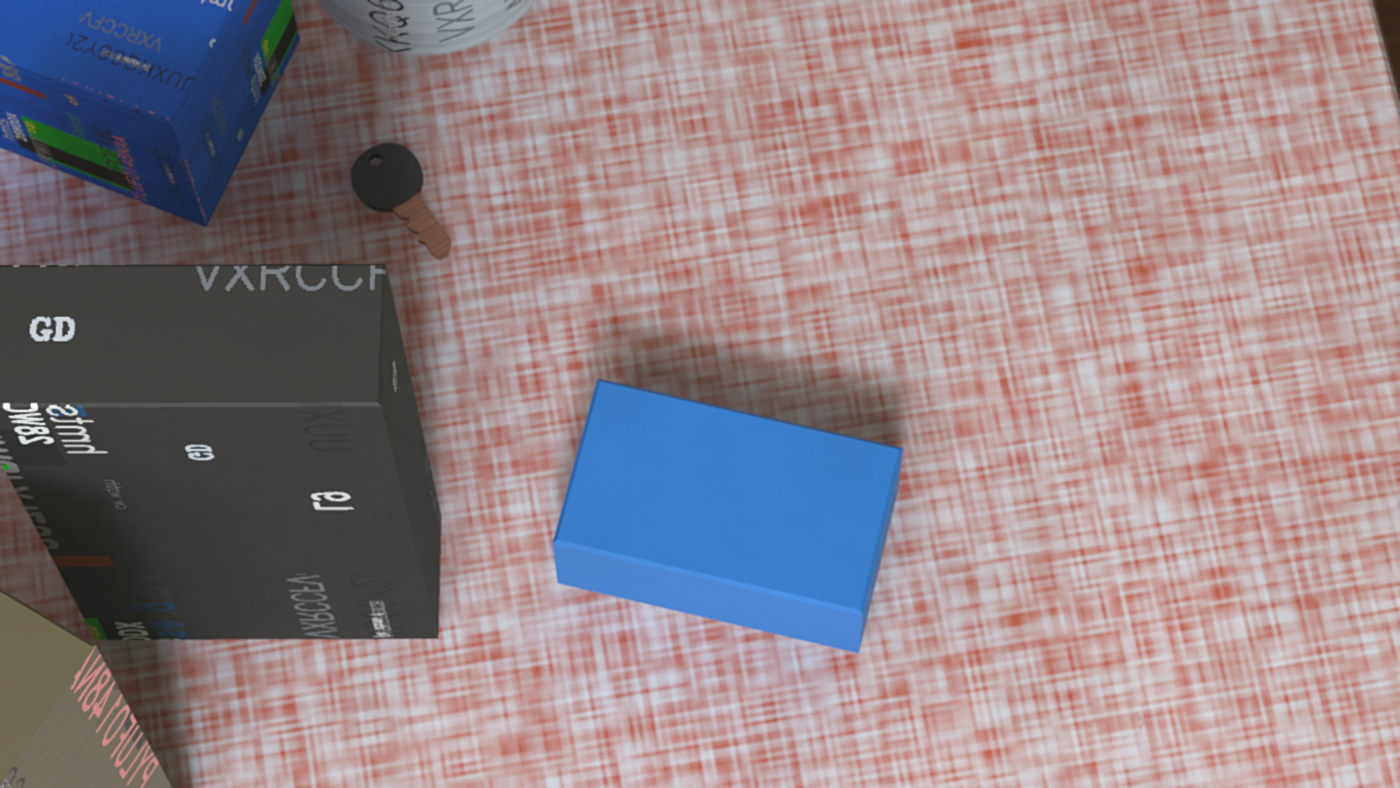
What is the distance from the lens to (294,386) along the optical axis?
0.88m

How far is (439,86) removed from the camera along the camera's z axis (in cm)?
111.2

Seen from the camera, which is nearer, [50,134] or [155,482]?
[155,482]

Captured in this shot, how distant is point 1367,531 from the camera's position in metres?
1.06

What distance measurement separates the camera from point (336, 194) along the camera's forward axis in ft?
3.61

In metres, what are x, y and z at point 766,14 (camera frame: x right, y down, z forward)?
(0.020, -0.112, 1.120)

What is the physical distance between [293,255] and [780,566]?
0.590 feet

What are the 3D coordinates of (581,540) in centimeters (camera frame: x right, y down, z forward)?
(-3.2, 4.0, 102.3)

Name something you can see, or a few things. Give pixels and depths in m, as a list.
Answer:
- block (727,515): 1.025 m

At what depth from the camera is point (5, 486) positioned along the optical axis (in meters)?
1.07

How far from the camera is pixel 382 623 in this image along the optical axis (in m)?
1.04

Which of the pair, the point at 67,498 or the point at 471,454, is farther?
the point at 471,454

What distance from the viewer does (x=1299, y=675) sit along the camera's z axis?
1.05 metres

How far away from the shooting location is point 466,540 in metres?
1.06

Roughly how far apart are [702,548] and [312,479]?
0.14 meters

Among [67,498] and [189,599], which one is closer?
[67,498]

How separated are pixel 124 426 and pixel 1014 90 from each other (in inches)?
12.99

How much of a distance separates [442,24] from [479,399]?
4.32 inches
